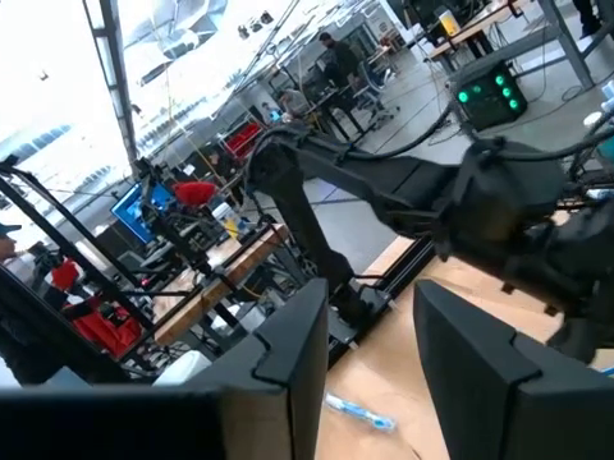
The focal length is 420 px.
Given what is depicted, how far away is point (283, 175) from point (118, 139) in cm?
498.5

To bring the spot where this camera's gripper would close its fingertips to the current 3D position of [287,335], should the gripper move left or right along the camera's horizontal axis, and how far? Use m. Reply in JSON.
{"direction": "left", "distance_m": 0.022}

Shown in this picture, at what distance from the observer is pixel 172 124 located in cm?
510.1

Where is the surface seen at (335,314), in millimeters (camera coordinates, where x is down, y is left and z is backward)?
(168, -58, -821)

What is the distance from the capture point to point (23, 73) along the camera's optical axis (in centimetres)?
369.1

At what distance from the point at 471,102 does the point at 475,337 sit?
4029 millimetres

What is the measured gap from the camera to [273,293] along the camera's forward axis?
3191mm

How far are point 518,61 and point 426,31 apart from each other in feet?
2.812

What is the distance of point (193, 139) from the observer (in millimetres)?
5175

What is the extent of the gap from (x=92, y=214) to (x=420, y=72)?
423.8 centimetres

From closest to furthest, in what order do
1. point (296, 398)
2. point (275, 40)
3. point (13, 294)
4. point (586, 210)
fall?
point (296, 398)
point (586, 210)
point (13, 294)
point (275, 40)

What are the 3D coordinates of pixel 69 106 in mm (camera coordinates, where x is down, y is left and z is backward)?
(-1257, 2405, -4364)

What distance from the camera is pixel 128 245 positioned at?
3778 mm

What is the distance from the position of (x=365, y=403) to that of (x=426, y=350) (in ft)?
1.919

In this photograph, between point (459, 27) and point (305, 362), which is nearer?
point (305, 362)

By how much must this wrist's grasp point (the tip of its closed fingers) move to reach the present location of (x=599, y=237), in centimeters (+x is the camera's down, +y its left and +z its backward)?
(-1.2, -20.8, -19.6)

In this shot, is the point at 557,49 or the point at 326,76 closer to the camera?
the point at 557,49

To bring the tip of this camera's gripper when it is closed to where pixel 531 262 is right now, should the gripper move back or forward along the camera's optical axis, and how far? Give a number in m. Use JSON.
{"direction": "forward", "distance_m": 0.233}

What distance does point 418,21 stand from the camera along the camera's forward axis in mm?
3663

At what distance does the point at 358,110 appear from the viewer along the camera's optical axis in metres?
5.266

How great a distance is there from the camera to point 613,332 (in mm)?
314

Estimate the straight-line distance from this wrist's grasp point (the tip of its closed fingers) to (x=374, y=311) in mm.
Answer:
689

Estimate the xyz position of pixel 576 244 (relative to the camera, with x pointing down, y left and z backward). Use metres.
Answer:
(0.012, -0.217, -0.318)

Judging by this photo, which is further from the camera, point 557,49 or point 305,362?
point 557,49

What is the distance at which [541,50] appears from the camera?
3.213 metres

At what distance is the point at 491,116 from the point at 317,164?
361.4cm

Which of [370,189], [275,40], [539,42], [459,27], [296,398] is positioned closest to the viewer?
[296,398]
